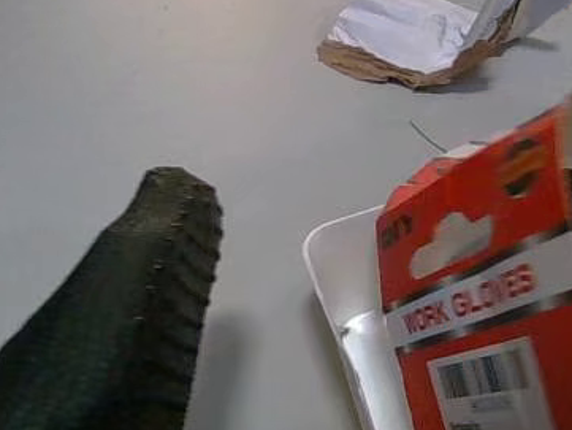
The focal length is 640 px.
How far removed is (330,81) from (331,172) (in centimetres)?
4.9

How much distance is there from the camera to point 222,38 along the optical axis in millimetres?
252

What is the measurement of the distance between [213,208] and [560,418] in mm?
56

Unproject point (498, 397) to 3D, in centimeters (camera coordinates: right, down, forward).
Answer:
(2.6, 2.2, 7.9)

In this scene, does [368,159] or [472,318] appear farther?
[368,159]

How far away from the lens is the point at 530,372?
0.239ft

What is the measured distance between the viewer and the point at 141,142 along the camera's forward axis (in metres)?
0.21

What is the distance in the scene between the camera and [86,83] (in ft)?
0.81

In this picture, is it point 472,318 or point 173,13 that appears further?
point 173,13

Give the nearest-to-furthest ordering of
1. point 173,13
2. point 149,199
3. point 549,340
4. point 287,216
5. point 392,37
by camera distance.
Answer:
1. point 549,340
2. point 149,199
3. point 287,216
4. point 392,37
5. point 173,13

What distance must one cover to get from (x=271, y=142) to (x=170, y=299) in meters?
0.12

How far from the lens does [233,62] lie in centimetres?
23.6

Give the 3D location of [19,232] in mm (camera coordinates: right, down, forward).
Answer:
(-74, 4, 186)

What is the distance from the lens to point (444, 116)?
0.635ft

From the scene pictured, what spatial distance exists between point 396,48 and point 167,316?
0.17 meters

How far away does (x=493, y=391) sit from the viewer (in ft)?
0.26

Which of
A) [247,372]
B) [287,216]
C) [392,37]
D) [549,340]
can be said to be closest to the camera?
[549,340]

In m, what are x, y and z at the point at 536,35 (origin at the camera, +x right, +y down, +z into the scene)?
(0.090, -0.064, 0.217)

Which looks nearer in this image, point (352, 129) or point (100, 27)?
point (352, 129)

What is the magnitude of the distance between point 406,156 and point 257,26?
0.345ft

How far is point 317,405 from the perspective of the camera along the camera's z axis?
0.13 m

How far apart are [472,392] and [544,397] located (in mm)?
16

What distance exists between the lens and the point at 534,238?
0.07 m
